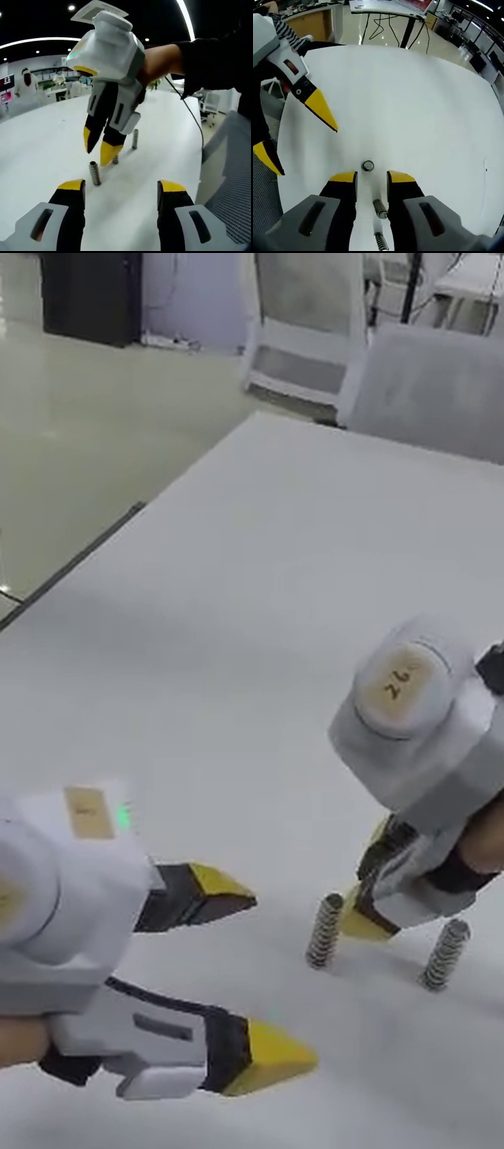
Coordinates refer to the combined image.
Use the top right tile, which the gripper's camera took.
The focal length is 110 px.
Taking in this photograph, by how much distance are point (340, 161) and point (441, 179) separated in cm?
21.2

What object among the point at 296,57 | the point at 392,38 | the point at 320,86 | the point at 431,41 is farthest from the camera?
the point at 431,41

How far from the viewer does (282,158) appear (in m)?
0.15

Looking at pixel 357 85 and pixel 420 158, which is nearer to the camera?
pixel 420 158

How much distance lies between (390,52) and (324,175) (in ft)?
1.31

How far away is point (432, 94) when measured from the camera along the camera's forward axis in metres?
0.28

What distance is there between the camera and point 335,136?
19.3 centimetres

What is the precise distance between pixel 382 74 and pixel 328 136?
0.675ft

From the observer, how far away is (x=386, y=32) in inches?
65.19

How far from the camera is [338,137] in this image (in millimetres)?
194

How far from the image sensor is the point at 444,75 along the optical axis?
333 mm

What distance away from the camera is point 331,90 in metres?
0.23

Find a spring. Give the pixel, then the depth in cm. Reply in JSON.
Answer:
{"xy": [378, 208], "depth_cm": 12.4}

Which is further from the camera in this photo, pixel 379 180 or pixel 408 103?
pixel 408 103

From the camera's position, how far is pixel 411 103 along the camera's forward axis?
0.25 m

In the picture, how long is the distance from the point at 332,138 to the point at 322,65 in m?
0.22

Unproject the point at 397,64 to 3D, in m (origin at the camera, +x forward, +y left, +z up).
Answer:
(0.300, -0.061, 0.186)

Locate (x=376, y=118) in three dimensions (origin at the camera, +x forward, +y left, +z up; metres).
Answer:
(0.221, 0.005, 0.013)
